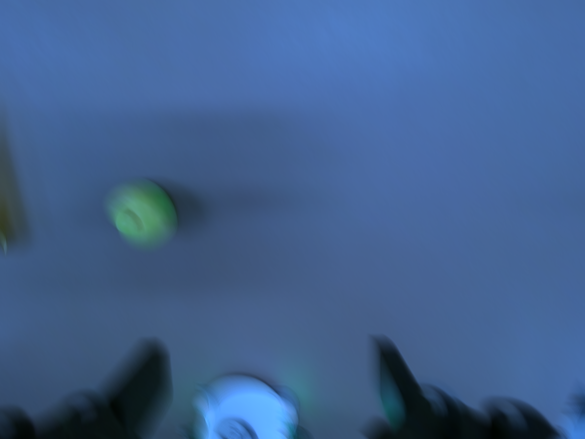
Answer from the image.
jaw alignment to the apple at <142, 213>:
20cm to the left and 3cm up
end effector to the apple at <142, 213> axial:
33cm
